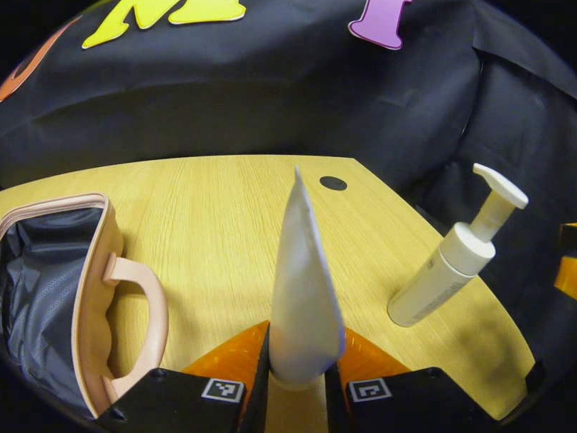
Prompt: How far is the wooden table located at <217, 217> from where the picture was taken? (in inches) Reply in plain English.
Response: The wooden table located at <217, 217> sits 11.4 inches from the camera.

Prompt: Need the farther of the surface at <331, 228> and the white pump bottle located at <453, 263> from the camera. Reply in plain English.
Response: Between the surface at <331, 228> and the white pump bottle located at <453, 263>, the more distant from the lens is the surface at <331, 228>.

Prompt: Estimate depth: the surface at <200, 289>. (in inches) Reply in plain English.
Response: The surface at <200, 289> is at a depth of 7.9 inches.

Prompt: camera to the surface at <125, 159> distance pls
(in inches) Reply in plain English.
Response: In camera coordinates, the surface at <125, 159> has a depth of 14.4 inches.

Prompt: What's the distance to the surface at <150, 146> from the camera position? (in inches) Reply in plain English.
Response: The surface at <150, 146> has a depth from the camera of 14.6 inches.

